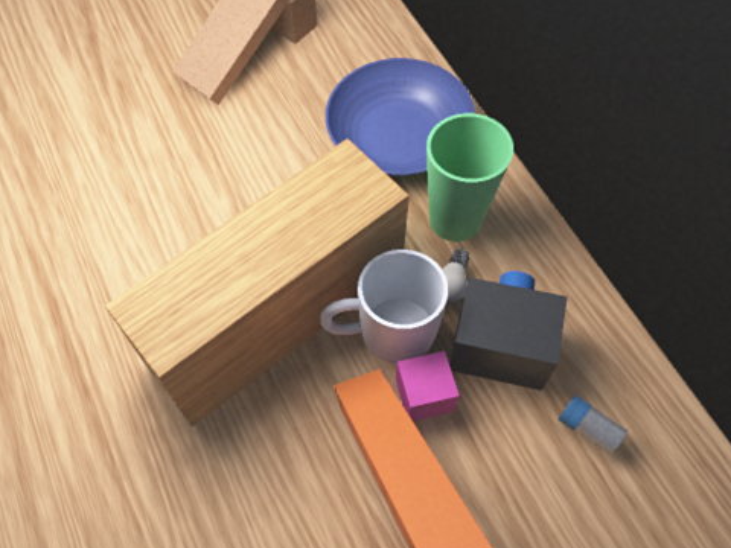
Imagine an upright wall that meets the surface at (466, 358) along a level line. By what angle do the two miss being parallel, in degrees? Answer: 0°
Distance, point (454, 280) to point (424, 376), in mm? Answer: 102 millimeters
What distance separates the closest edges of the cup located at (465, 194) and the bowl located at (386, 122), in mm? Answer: 15 millimeters
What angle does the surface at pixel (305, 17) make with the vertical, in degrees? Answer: 0°
